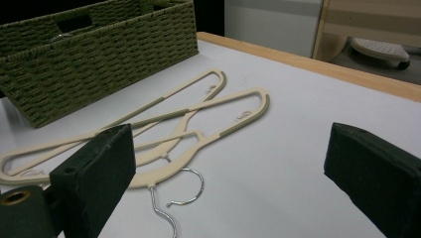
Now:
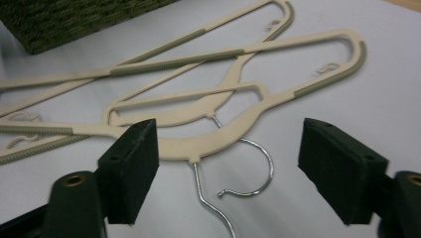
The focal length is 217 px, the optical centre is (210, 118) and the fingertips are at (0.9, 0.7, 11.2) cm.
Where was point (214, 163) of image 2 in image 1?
[166, 186]
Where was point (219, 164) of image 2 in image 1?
[169, 186]
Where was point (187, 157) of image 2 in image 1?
[146, 184]
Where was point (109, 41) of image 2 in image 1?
[94, 112]
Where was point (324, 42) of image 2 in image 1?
[245, 97]
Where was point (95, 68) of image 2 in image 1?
[84, 133]
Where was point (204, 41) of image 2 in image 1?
[162, 105]
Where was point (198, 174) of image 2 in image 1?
[153, 194]
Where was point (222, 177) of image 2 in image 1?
[170, 194]
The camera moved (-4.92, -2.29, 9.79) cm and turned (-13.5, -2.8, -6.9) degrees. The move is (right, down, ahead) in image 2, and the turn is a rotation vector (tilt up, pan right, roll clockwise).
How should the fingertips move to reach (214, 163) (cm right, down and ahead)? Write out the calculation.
Match in image 1: (166, 186)
Lens distortion: small
Corrected for the turn = (166, 186) rotated by (13.5, 2.8, 6.9) degrees = (174, 128)
Shift in x = 174 - 214 = -40 px
Pixels from centre = 174 - 210 = -36 px
Depth = (focal length * move right - pixels from centre * move ahead) / shift = (217 * (-4.92) - (-36) * 9.79) / (-40) = (-1067.64 - (-352.44)) / (-40) = -715.2 / (-40) = 17.9 cm
Right of the camera = (x - centre x) * depth / focal length = (214 - 210) * 17.9 / 217 = 0.3 cm
Down from the camera = (y - centre y) * depth / focal length = (163 - 118) * 17.9 / 217 = 3.7 cm
From the fingertips = (right, down, depth) - fingertips = (0.3, 3.7, 17.9) - (0.9, 0.7, 11.2) = (-0.6, 3.0, 6.7) cm
Is that point where the fingertips would close? no
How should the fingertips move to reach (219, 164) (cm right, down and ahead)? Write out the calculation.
Match in image 1: (169, 186)
Lens distortion: small
Corrected for the turn = (169, 186) rotated by (13.5, 2.8, 6.9) degrees = (177, 128)
Shift in x = 177 - 219 = -42 px
Pixels from centre = 177 - 210 = -33 px
Depth = (focal length * move right - pixels from centre * move ahead) / shift = (217 * (-4.92) - (-33) * 9.79) / (-42) = (-1067.64 - (-323.07)) / (-42) = -744.57 / (-42) = 17.7 cm
Right of the camera = (x - centre x) * depth / focal length = (219 - 210) * 17.7 / 217 = 0.7 cm
Down from the camera = (y - centre y) * depth / focal length = (164 - 118) * 17.7 / 217 = 3.8 cm
From the fingertips = (right, down, depth) - fingertips = (0.7, 3.8, 17.7) - (0.9, 0.7, 11.2) = (-0.2, 3.1, 6.5) cm
Is that point where the fingertips would close? no
